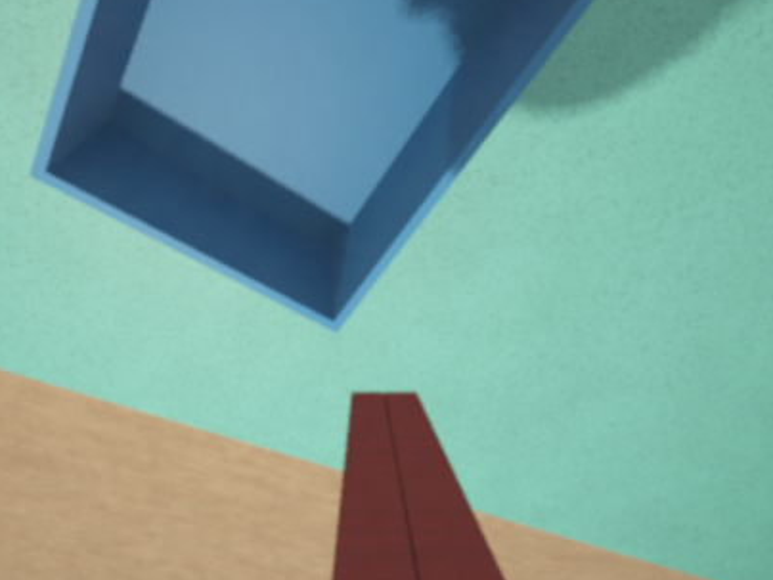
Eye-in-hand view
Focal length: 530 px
(1) Fingertips to the point at (322,314): how far?
Solution: around 4.8 inches
(2) What is the remaining forward travel for the fingers to reach the bin at pixel (289,119)?
Solution: around 7.1 inches
(3) How far apart sideways are the gripper tips and the bin at pixel (289,119), and in what direction?
Solution: left: 1.1 inches
(4) How big is the gap between the gripper tips and the point at (157,324)?
Solution: around 9.3 inches
(5) Please estimate the fingertips' distance from the point at (613,364).
Solution: around 11.2 inches
